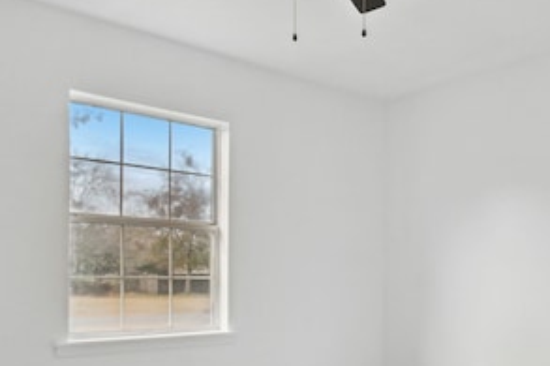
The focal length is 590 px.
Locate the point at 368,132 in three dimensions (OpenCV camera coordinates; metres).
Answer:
(0.77, -0.40, 4.81)

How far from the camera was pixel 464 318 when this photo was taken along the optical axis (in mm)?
3964

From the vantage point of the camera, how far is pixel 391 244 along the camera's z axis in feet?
15.4

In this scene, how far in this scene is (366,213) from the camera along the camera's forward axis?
4.70 m

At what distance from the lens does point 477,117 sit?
13.4 ft

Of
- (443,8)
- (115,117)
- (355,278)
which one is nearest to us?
(443,8)

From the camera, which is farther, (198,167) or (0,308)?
(198,167)

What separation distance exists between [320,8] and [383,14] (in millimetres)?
354

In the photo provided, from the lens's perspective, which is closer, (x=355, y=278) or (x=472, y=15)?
(x=472, y=15)

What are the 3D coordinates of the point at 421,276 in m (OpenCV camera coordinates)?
(1.12, 0.72, 4.37)

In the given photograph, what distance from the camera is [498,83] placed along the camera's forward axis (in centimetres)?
397

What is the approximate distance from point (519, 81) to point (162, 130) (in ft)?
7.66

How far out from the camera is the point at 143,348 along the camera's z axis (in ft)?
11.8

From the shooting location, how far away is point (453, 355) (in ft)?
13.2

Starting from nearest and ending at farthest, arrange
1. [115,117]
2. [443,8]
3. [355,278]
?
1. [443,8]
2. [115,117]
3. [355,278]

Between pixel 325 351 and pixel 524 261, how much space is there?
163 centimetres

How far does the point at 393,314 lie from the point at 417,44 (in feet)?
6.86

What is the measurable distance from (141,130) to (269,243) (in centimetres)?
109

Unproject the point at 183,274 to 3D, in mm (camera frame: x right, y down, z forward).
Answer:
(-577, 606, 3920)

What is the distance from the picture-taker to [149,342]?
361 centimetres

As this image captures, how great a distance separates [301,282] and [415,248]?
0.94 metres

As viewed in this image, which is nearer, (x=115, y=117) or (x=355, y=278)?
(x=115, y=117)

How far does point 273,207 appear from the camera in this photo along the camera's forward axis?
4.24 metres
